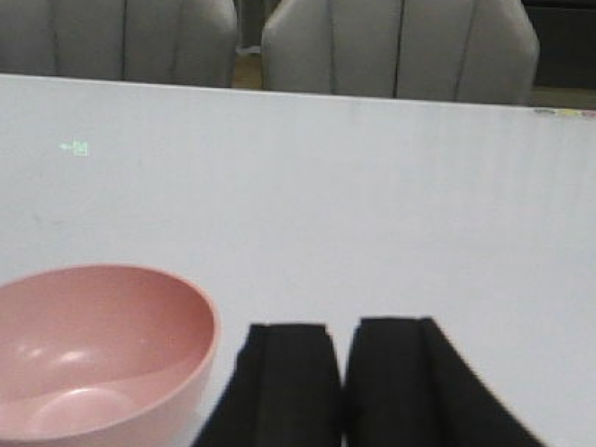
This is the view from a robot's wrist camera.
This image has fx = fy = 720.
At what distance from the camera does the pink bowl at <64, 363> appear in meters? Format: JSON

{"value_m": 0.396}

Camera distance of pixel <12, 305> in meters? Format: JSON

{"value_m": 0.385}

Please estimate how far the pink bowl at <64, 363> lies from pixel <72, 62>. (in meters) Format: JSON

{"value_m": 1.126}

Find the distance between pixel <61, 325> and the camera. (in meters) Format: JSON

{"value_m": 0.399}

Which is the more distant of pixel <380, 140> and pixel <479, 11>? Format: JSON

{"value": "pixel <479, 11>"}

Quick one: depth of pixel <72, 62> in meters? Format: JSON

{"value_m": 1.406}

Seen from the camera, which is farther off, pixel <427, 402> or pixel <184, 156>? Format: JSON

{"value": "pixel <184, 156>"}

